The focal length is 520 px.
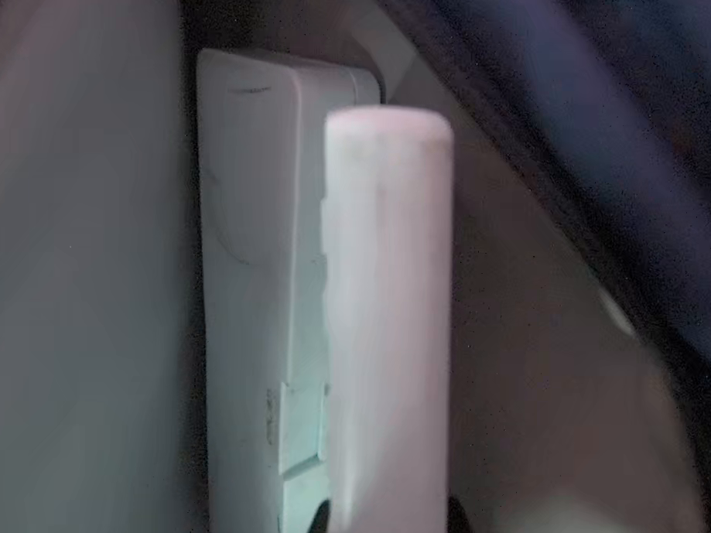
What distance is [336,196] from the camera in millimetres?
60

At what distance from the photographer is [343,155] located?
5.8 centimetres

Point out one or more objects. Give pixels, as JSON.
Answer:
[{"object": "white flat slab", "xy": [252, 264]}]

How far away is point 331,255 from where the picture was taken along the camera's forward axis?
6.2 cm

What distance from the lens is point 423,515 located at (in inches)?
2.57

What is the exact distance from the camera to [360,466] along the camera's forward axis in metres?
0.063
